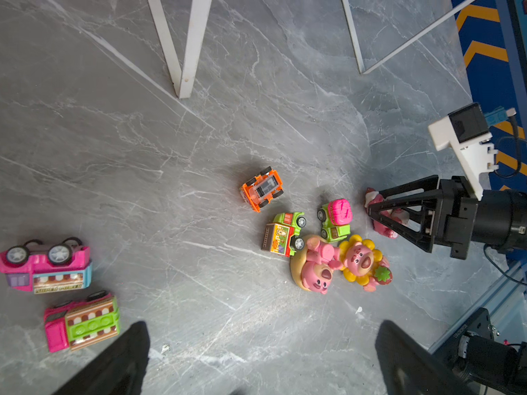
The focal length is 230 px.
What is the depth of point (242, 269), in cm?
25.1
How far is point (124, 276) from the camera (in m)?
0.203
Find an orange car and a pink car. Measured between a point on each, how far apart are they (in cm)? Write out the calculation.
Orange car: pixel (262, 188), depth ≈ 23.6 cm
Pink car: pixel (42, 268), depth ≈ 16.2 cm
Difference in the image plane ≈ 16.3 cm
Depth difference = 23.6 - 16.2 = 7.4 cm
Distance = √(difference in the image plane² + depth difference²) = √(16.3² + 7.4²) = 17.9 cm
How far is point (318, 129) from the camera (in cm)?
31.4
